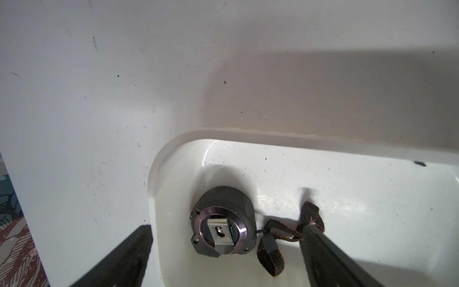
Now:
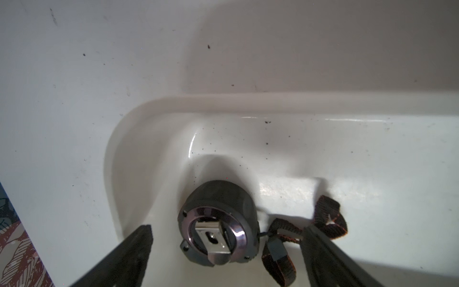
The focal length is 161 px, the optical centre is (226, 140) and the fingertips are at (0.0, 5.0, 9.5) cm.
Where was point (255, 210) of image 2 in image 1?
[253, 212]
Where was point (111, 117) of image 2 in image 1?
[135, 127]
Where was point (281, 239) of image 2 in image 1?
[274, 236]
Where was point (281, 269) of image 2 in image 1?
[272, 260]
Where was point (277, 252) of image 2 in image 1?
[270, 247]
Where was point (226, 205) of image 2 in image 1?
[232, 205]
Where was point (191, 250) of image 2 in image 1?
[200, 243]
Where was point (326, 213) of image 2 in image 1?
[309, 215]
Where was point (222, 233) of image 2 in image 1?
[228, 228]
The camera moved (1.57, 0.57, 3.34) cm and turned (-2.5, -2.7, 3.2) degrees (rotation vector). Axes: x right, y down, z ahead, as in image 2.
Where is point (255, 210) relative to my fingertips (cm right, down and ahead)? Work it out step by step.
Match in image 1: (253, 212)
Lens distortion: small
Corrected for the turn = (253, 212) rotated by (2.5, 2.7, -3.2) degrees = (264, 203)
Disparity in x = 264 − 255 = 9 px, too small to triangulate
Depth ≈ 13.3 cm
Right of the camera ≈ 2.4 cm
Down from the camera ≈ 5.4 cm
Offset = (right, down, depth) − fingertips = (2.4, 5.4, 13.3) − (0.0, 5.0, 9.5) = (2.4, 0.4, 3.8) cm
Would closing now pinch that exact spot? no
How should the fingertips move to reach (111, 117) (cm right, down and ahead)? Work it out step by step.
Match in image 1: (135, 127)
Lens distortion: small
Corrected for the turn = (135, 127) rotated by (2.5, 2.7, -3.2) degrees = (144, 125)
Disparity in x = 144 − 111 = 33 px
Pixels from centre = 144 − 226 = -82 px
Depth = (focal length × move right − pixels from centre × move ahead) / disparity = (161 × 1.57 − (-82) × 3.34) / 33 = (252.77 − (-273.88)) / 33 = 526.65 / 33 = 16.0 cm
Right of the camera = (x − centre x) × depth / focal length = (111 − 226) × 16.0 / 161 = -11.4 cm
Down from the camera = (y − centre y) × depth / focal length = (117 − 140) × 16.0 / 161 = -2.3 cm
Offset = (right, down, depth) − fingertips = (-11.4, -2.3, 16.0) − (0.0, 5.0, 9.5) = (-11.4, -7.3, 6.5) cm
Would closing now pinch that exact spot? no
